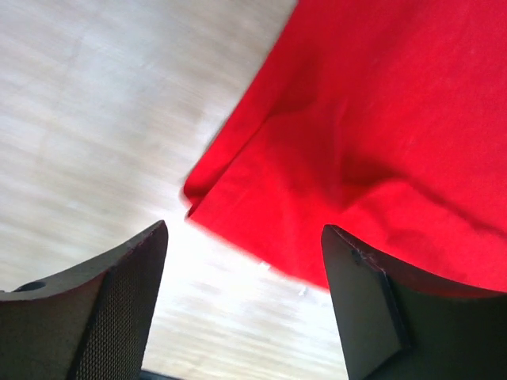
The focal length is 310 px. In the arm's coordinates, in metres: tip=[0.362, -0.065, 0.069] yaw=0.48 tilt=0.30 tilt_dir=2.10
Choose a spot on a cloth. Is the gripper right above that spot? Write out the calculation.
Cloth: pixel (367, 128)
Spot straight below the gripper: (249, 169)
Error right in the picture ≈ 0.068 m
Error up in the picture ≈ 0.030 m
Picture right, in the arm's axes = (cos(yaw), sin(yaw)) = (cos(0.48), sin(0.48)) = (0.887, 0.462)
Picture up, in the arm's axes = (-sin(yaw), cos(yaw)) = (-0.462, 0.887)
Move = error right · picture right + error up · picture up = 0.068 · (0.887, 0.462) + 0.030 · (-0.462, 0.887) = (0.046, 0.058) m
Goal = tip + move = (0.362, -0.065) + (0.046, 0.058) = (0.408, -0.007) m
Length of the move = √(0.046² + 0.058²) = 0.074 m
Lined up (within 0.02 m)? 0.074 ≥ 0.02, so no
